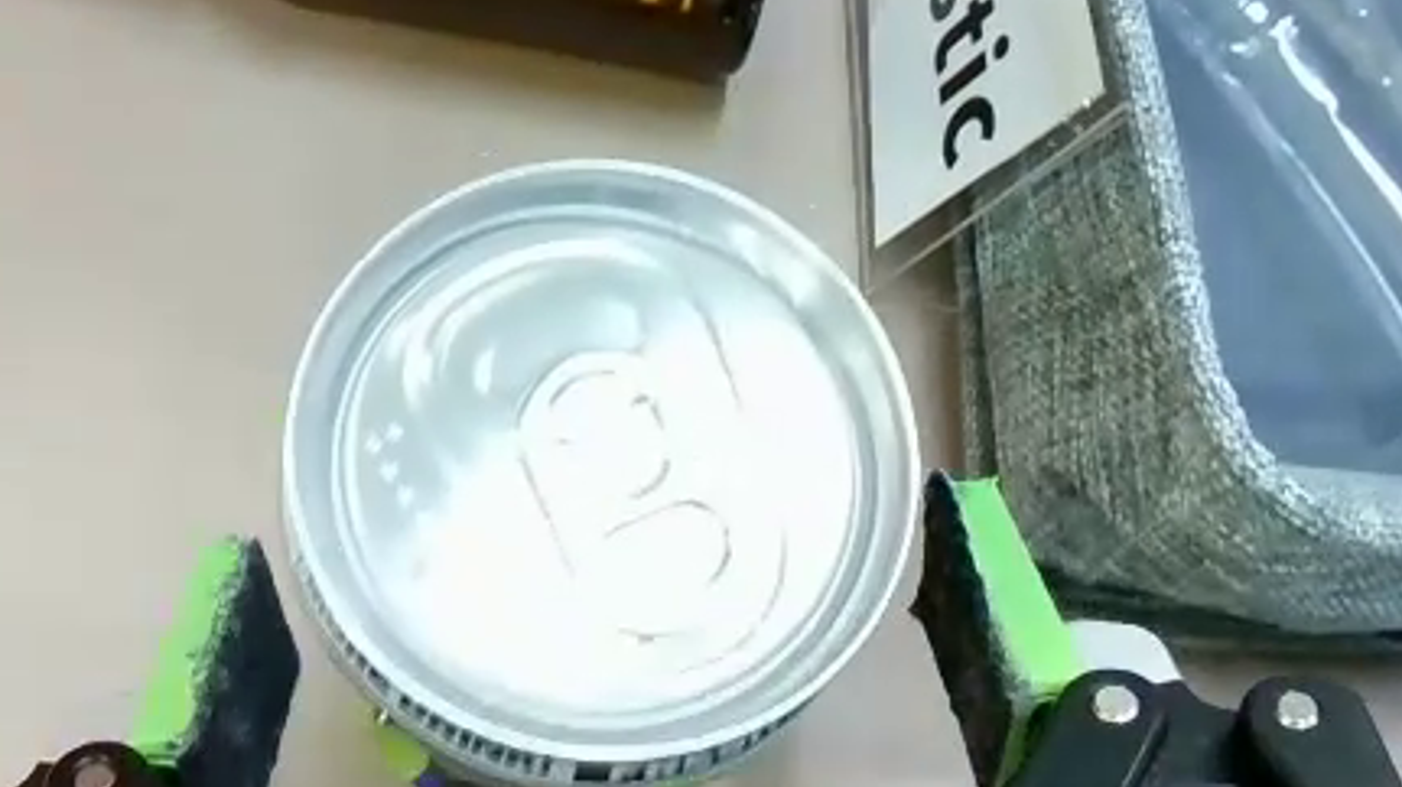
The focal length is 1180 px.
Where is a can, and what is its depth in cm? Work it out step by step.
Position in the image: (603, 434)
Edge pixels: (370, 251), (813, 695)
Span in pixels = sqrt((813 - 370)^2 + (695 - 251)^2) = 627 px
True span ≈ 5.3 cm
Distance = focal length * true span / span in pixels = 1180 * 5.3 / 627 = 10.0 cm
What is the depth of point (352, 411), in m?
0.096
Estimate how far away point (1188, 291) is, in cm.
15.6
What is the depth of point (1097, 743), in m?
0.086
